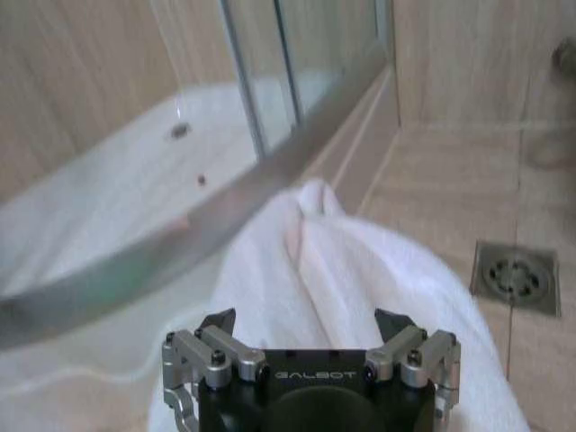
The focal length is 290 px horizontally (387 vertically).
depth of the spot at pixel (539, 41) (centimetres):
65.2
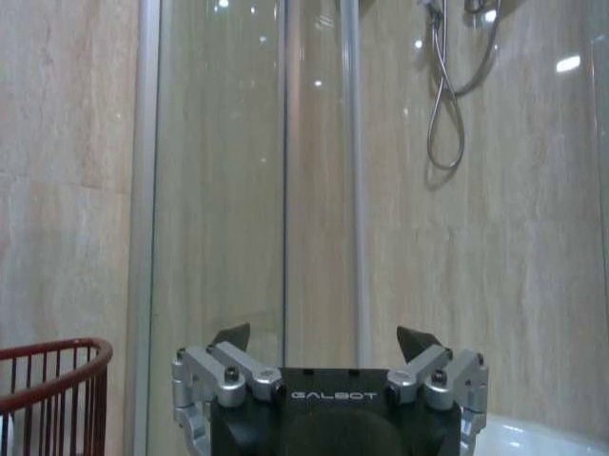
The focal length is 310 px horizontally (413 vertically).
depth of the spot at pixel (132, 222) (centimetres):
62.5
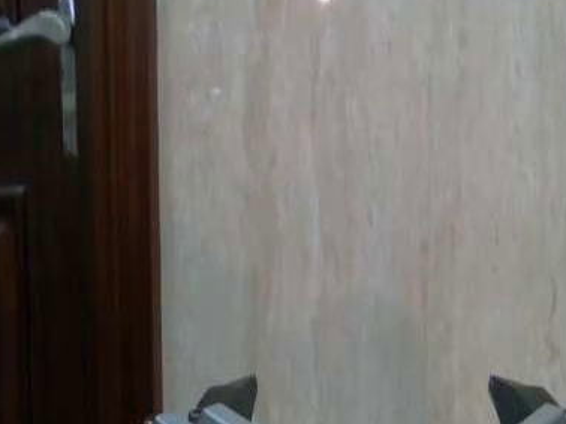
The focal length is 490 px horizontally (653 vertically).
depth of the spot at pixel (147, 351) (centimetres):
43.3
